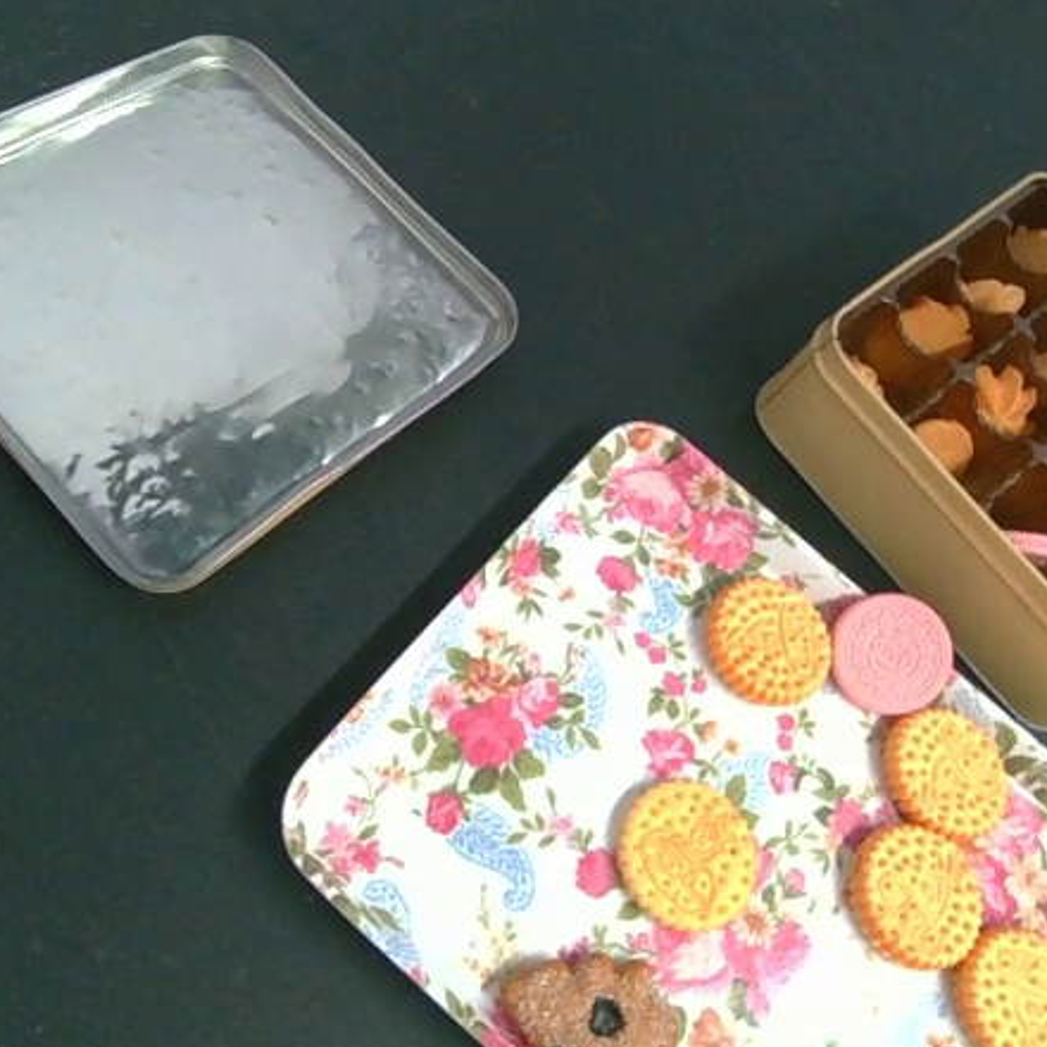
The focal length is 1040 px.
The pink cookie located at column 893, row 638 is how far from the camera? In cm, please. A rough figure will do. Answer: 38 centimeters
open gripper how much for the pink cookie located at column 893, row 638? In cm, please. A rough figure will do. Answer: 5 centimeters
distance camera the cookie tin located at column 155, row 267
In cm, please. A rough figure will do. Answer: 38 centimeters
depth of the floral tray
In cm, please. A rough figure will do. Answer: 35 centimeters
